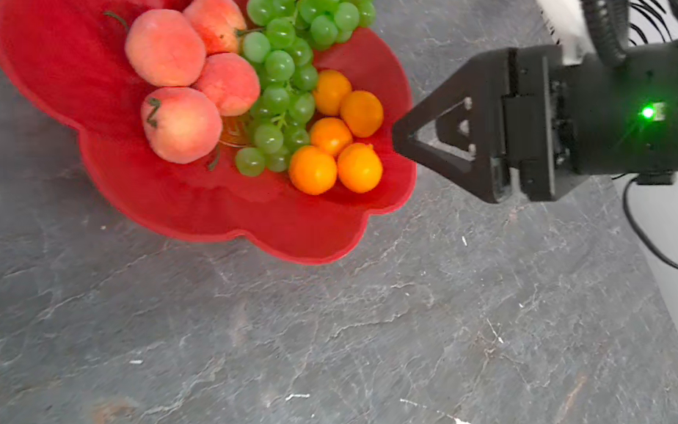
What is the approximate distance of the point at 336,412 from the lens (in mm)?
321

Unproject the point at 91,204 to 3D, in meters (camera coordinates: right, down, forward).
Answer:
(-0.132, -0.003, 0.305)

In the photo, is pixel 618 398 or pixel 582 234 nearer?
pixel 618 398

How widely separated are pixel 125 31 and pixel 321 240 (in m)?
0.18

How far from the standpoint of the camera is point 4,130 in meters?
0.30

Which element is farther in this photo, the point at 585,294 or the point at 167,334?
the point at 585,294

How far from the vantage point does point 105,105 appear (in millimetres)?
312

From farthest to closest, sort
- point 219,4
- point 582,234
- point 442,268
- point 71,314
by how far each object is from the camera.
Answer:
point 582,234 > point 442,268 > point 219,4 > point 71,314

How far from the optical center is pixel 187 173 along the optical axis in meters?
0.33

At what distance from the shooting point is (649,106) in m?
0.19

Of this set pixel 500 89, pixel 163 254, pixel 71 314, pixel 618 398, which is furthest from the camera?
pixel 618 398

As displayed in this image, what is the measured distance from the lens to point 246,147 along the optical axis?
0.36 metres

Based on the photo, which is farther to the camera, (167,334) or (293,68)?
(293,68)

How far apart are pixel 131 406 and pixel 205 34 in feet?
0.69

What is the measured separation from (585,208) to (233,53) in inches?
17.62

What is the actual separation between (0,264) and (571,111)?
28.3 centimetres

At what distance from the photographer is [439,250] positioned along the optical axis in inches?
16.54

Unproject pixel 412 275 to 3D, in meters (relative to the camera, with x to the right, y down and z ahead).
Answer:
(0.061, 0.049, 0.395)

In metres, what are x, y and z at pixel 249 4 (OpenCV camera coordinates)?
(-0.057, -0.133, 0.358)

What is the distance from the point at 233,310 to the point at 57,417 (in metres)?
0.10

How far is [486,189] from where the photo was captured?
0.786 ft

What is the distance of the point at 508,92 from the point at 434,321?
0.709 ft

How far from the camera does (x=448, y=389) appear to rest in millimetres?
369
